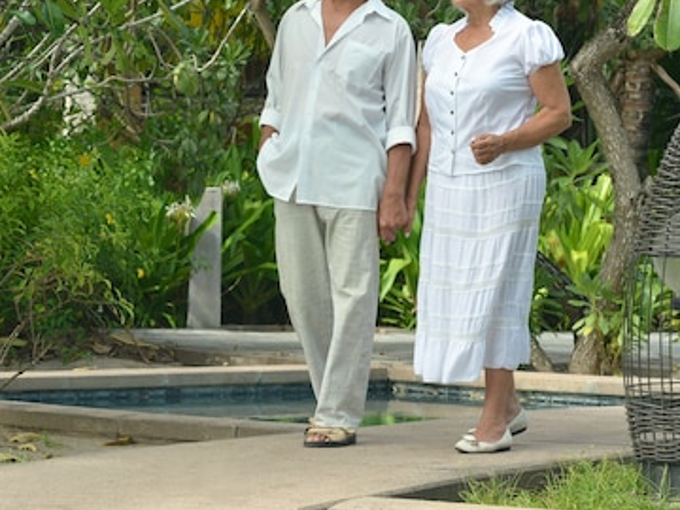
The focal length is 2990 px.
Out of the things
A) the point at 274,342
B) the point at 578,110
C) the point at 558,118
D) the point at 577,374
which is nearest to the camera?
the point at 558,118

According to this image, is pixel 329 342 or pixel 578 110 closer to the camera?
pixel 329 342

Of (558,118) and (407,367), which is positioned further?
(407,367)

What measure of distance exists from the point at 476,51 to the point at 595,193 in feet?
32.3

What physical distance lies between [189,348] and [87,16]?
7629mm

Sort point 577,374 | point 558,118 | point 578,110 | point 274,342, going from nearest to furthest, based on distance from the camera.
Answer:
point 558,118 → point 577,374 → point 274,342 → point 578,110

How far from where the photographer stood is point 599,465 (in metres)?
10.1

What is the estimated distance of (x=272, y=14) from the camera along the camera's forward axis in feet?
64.1

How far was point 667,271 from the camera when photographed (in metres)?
9.36

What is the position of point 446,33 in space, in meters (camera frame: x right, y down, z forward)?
(0.38, -0.79, 10.72)

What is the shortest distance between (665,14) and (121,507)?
2.66m

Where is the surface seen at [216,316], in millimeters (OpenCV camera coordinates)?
(-923, 458, 22313)

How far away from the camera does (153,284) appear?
22.3 m

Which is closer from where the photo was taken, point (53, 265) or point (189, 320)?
point (53, 265)

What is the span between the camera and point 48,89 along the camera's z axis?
12.2 metres

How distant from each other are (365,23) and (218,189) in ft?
39.2

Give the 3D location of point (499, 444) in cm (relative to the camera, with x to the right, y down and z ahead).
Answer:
(56, 67, 1051)

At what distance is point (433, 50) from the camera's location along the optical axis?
10727 mm

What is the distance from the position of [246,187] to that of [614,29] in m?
9.55

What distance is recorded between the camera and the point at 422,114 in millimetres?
10799

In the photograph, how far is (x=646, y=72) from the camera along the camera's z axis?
1897 centimetres

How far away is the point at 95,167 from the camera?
65.8 feet

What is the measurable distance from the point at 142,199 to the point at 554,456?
1006 centimetres
